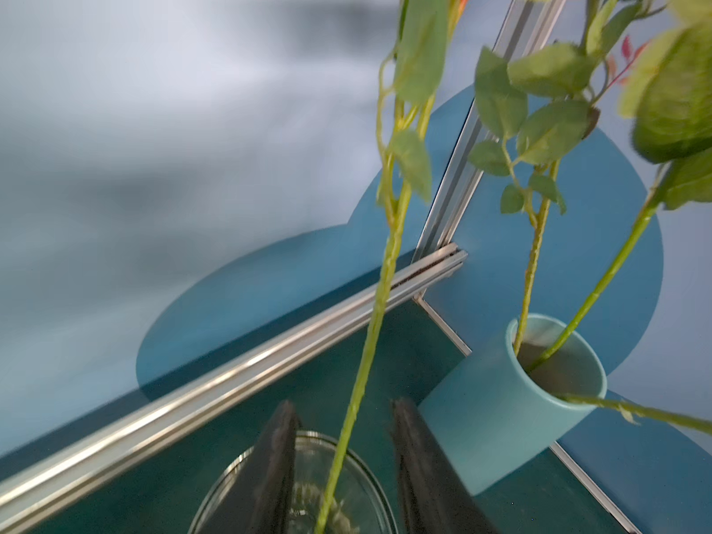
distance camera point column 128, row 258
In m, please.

Close to 0.199 m.

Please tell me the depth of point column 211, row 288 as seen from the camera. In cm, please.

It's about 26.8 cm away.

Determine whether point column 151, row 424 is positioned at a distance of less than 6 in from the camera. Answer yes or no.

No.

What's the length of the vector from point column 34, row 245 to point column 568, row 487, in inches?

About 21.8 in apart.

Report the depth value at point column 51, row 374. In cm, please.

Around 22.1 cm.

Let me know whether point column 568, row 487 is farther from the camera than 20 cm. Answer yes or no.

Yes.

